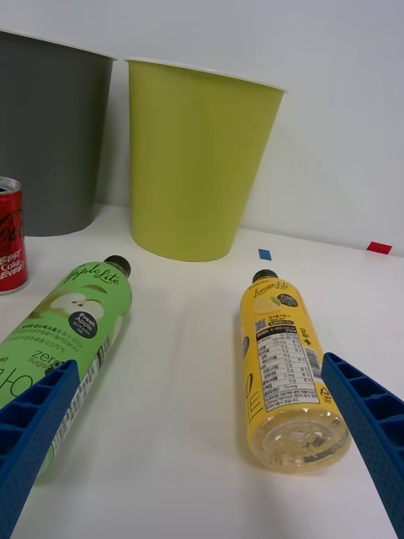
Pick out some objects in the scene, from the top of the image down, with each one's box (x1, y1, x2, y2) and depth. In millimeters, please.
1. dark gray trash bin: [0, 30, 114, 236]; 360 mm
2. yellow-green trash bin: [128, 59, 284, 261]; 366 mm
3. red tape piece: [366, 242, 392, 254]; 627 mm
4. blue tape piece: [258, 248, 272, 261]; 524 mm
5. green plastic bottle: [0, 256, 131, 472]; 224 mm
6. yellow plastic bottle: [240, 270, 350, 473]; 191 mm

